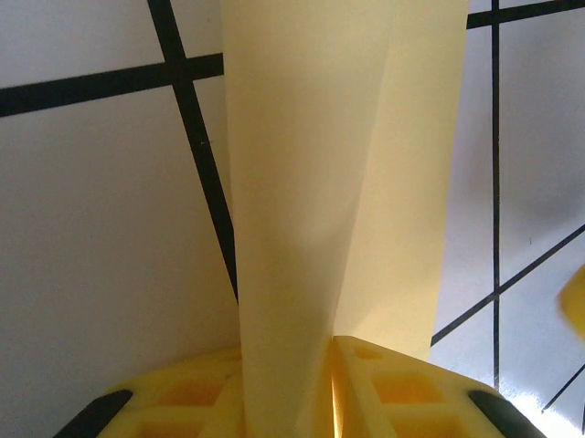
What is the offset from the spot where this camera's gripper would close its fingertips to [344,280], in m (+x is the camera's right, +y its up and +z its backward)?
(0.013, 0.018, -0.004)

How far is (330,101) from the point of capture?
0.077 metres

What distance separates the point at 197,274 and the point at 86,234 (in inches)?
0.90

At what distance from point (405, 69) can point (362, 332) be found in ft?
0.243

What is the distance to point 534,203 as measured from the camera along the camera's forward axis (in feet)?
0.477

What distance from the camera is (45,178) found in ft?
0.195

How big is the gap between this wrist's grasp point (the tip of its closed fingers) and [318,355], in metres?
0.014

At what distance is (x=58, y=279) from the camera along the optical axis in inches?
2.49

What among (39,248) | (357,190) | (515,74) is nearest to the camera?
(39,248)

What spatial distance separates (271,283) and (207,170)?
2.7 cm

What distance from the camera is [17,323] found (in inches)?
2.42

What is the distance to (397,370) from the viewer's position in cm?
7.1

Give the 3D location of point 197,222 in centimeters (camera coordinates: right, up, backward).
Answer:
(-1.9, 0.0, -7.4)

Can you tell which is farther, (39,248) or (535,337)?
(535,337)

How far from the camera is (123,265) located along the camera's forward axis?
69mm

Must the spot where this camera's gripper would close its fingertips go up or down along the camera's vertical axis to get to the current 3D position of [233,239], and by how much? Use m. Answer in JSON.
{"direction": "up", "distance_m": 0.030}

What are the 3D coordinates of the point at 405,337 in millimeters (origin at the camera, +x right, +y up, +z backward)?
(38, -38, -118)

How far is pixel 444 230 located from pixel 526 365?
0.363 feet

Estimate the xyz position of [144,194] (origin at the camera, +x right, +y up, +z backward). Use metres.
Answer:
(-0.027, 0.005, -0.068)

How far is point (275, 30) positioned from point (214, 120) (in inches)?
0.82

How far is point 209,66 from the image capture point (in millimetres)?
69

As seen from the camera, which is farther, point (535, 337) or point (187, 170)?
point (535, 337)

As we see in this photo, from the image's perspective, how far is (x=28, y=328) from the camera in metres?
0.063

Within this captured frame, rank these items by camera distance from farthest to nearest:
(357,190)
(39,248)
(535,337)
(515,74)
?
(535,337) > (515,74) > (357,190) > (39,248)

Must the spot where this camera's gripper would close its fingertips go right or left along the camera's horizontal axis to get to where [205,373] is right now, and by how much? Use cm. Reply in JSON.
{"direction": "left", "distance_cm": 1.8}

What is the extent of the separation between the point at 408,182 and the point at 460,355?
0.081m

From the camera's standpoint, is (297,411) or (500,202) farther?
(500,202)
